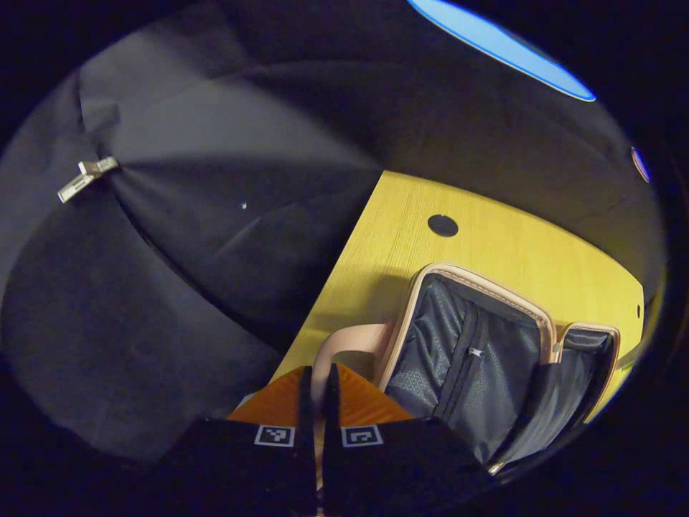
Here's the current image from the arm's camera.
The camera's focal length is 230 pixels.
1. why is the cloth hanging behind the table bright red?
it isn't red, the cloth behind the table is black.
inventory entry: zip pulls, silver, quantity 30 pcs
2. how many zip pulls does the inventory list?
the inventory lists 30 pcs of zip pulls.
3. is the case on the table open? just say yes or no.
yes
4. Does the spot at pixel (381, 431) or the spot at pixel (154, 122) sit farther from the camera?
The spot at pixel (154, 122).
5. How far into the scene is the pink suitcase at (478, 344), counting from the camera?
Approximately 20.7cm.
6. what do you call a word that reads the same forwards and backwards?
it's called a palindrome.
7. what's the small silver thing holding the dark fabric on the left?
it looks like a metal clip.
